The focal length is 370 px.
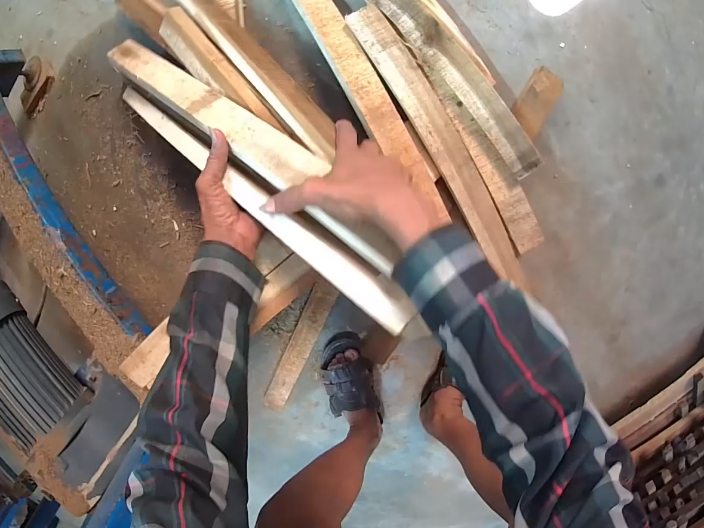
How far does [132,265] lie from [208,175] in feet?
1.390

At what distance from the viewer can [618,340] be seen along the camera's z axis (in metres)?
0.609

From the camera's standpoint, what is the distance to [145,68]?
1.325 feet

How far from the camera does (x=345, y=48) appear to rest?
0.428 metres

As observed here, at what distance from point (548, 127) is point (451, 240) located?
1.248ft

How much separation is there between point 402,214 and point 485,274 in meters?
0.079

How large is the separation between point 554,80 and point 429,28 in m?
0.208

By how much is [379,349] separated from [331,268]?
305 millimetres

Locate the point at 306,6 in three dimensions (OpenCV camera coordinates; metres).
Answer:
(-0.064, -0.350, 0.408)

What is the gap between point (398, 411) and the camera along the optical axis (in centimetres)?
75.2

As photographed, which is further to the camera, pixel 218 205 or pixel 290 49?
pixel 290 49

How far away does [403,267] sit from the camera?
27.9 centimetres

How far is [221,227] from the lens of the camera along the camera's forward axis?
36.6 centimetres

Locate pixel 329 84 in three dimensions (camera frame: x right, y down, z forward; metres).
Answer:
(-0.034, -0.271, 0.508)

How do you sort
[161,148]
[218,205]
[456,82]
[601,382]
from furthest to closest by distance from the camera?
[601,382]
[161,148]
[456,82]
[218,205]

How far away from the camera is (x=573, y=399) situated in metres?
0.201

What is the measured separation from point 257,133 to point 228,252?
131mm

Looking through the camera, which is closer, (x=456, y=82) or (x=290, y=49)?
(x=456, y=82)

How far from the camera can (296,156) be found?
0.358 meters

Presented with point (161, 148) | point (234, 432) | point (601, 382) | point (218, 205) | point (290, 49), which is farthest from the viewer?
point (601, 382)

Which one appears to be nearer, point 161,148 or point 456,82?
point 456,82

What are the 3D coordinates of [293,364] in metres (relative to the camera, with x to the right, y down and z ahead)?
(-0.114, 0.193, 0.688)

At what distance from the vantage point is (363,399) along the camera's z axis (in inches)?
25.99
